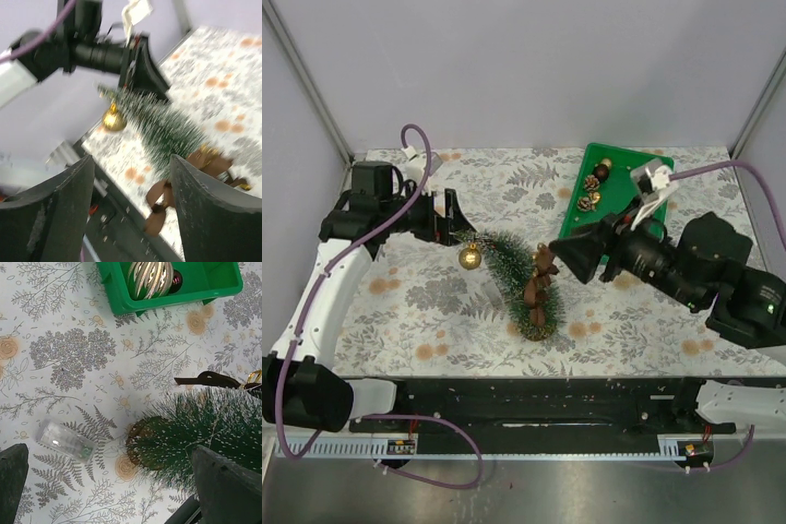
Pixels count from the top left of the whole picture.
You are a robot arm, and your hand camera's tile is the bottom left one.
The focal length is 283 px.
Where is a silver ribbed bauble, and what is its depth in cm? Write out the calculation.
Position in the image: (151, 273)
Edge pixels: (127, 274), (173, 274)
Size in pixels = 173 - 127 = 46 px
Real size ~ 6.7 cm
Distance = focal length * real size / size in pixels = 283 * 6.7 / 46 = 41.2 cm
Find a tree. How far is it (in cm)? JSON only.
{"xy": [255, 433], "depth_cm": 19.8}
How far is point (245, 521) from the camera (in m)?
0.089
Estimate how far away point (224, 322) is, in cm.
54.2
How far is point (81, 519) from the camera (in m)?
0.390
